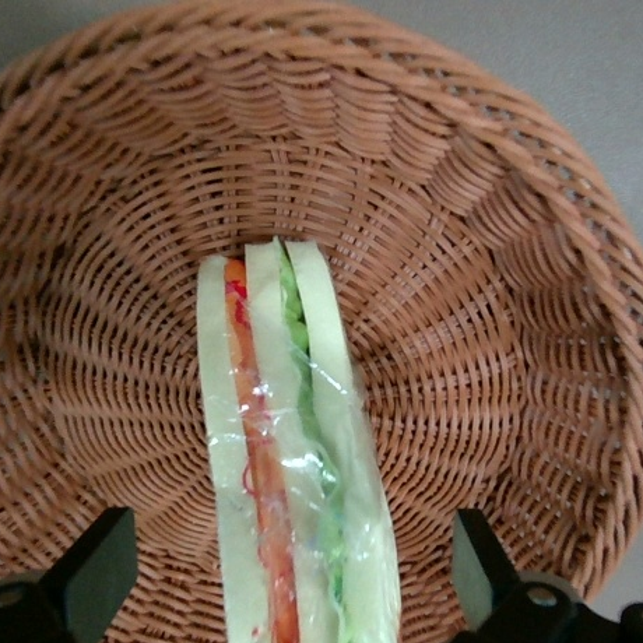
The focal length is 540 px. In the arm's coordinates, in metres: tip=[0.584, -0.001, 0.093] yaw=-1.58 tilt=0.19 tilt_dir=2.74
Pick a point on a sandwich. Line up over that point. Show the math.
Sandwich: pixel (285, 475)
Going straight down, the gripper lands at: (299, 516)
Offset right in the image ≈ -0.004 m
Offset up in the image ≈ 0.011 m
Image right, in the arm's axes = (cos(yaw), sin(yaw)) = (cos(-1.58), sin(-1.58)) = (-0.009, -1.000)
Image up, in the arm's axes = (-sin(yaw), cos(yaw)) = (1.000, -0.009)
Move = offset right × image right + offset up × image up = -0.004 × (-0.009, -1.000) + 0.011 × (1.000, -0.009) = (0.011, 0.004) m
Target = tip + move = (0.584, -0.001) + (0.011, 0.004) = (0.595, 0.003) m
Distance to move = √(0.011² + 0.004²) = 0.012 m
Already lined up (within 0.02 m)? 0.012 < 0.02, so yes
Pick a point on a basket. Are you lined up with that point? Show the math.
Basket: pixel (503, 278)
Going straight down, the gripper lands at: (299, 516)
Offset right in the image ≈ 0.073 m
Offset up in the image ≈ 0.055 m
Image right, in the arm's axes = (cos(yaw), sin(yaw)) = (cos(-1.58), sin(-1.58)) = (-0.009, -1.000)
Image up, in the arm's axes = (-sin(yaw), cos(yaw)) = (1.000, -0.009)
Move = offset right × image right + offset up × image up = 0.073 × (-0.009, -1.000) + 0.055 × (1.000, -0.009) = (0.054, -0.073) m
Target = tip + move = (0.584, -0.001) + (0.054, -0.073) = (0.638, -0.074) m
Distance to move = √(0.054² + (-0.073)²) = 0.091 m
Lined up (within 0.02 m)? 0.091 ≥ 0.02, so no
